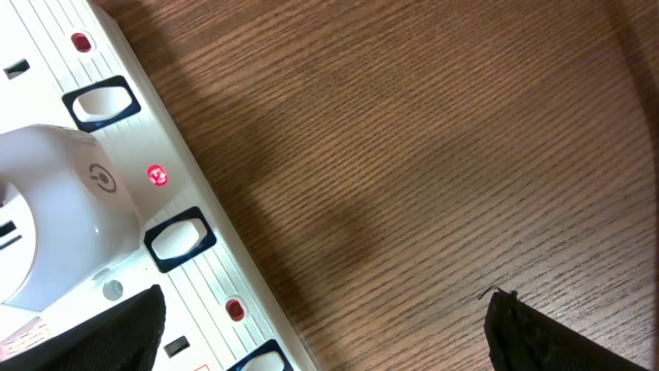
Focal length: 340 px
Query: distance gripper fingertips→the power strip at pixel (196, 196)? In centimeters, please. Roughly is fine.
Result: 6 cm from the fingertips.
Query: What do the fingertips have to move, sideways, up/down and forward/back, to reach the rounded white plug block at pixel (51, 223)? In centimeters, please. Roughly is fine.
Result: Move the gripper 7 cm to the left, 3 cm up and 0 cm back.
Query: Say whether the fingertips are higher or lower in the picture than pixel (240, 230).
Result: The fingertips are lower in the picture.
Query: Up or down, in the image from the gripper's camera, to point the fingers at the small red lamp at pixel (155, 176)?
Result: Move the hand up.
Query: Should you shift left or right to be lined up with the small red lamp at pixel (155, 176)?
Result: left
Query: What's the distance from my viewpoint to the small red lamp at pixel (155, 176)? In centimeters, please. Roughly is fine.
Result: 11 cm.
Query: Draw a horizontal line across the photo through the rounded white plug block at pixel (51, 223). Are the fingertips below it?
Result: Yes.
